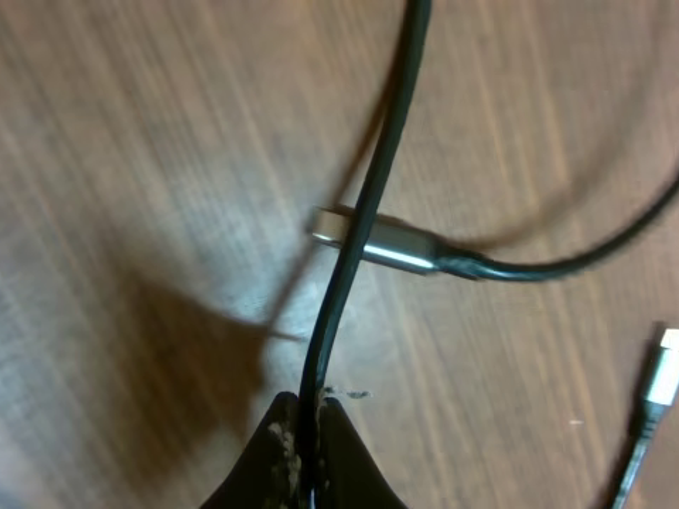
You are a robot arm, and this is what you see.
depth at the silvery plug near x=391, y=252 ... 0.117 meters
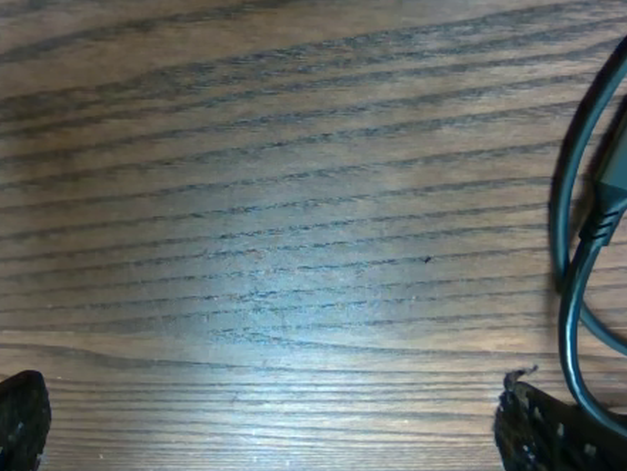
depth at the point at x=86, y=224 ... 0.121 meters
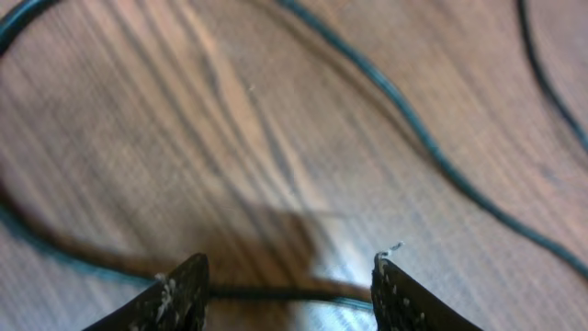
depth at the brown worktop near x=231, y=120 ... 0.123 meters
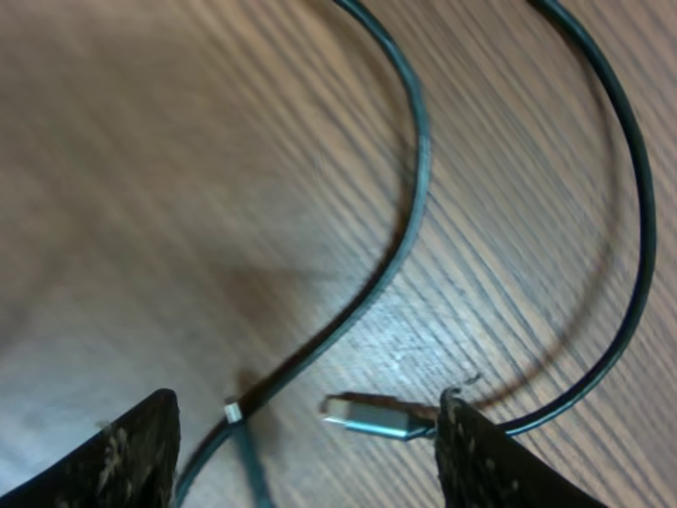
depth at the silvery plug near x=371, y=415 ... 0.164 meters
